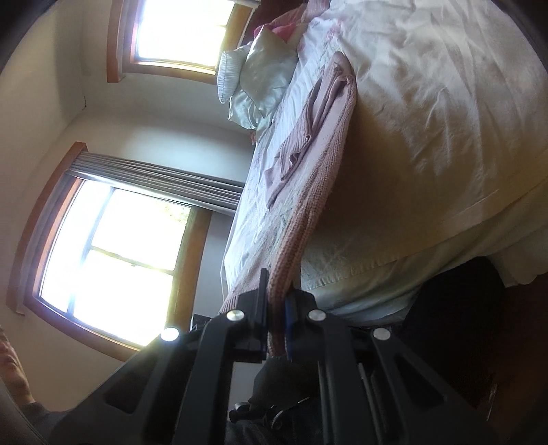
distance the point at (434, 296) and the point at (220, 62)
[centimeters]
146.5 centimetres
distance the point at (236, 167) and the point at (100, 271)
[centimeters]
177.6 centimetres
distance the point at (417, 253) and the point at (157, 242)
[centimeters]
191.5 centimetres
